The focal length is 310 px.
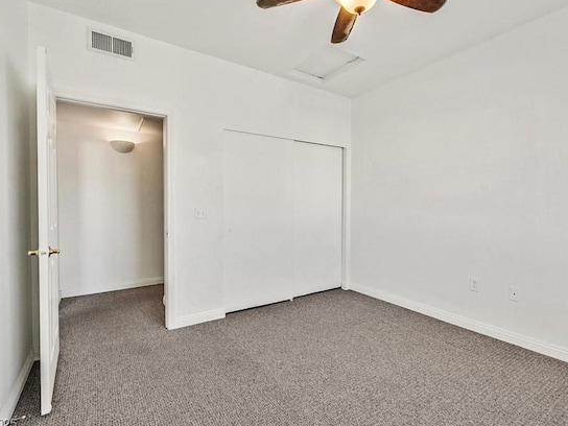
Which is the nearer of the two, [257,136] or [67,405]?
[67,405]

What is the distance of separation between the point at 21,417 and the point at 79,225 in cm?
278

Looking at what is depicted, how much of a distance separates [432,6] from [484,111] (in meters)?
1.31

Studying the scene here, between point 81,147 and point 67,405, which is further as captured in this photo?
point 81,147

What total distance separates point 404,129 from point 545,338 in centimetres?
233

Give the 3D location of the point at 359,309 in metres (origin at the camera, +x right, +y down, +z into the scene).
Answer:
(0.84, 1.07, 3.35)

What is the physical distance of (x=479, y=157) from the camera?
277 cm

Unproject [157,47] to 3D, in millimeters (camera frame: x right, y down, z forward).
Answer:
(-1130, -1477, 2763)

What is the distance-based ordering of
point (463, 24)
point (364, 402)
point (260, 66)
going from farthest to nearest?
point (260, 66) → point (463, 24) → point (364, 402)

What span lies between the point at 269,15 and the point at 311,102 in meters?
1.49

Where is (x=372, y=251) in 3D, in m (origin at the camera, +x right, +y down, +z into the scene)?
(1.12, 0.48, 3.84)

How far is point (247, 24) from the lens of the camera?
8.18 ft

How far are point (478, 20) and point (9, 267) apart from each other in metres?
3.66

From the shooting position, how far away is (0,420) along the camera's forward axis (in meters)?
1.54

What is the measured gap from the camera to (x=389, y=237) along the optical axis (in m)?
3.62

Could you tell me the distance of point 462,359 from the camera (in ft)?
7.38

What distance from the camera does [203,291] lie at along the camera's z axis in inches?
120

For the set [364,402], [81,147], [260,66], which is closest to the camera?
[364,402]

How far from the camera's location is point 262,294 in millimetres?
3483

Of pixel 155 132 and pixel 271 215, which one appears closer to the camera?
pixel 271 215

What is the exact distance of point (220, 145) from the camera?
10.2 ft

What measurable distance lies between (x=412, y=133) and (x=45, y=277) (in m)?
3.43

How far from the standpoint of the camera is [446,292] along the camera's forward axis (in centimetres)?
303
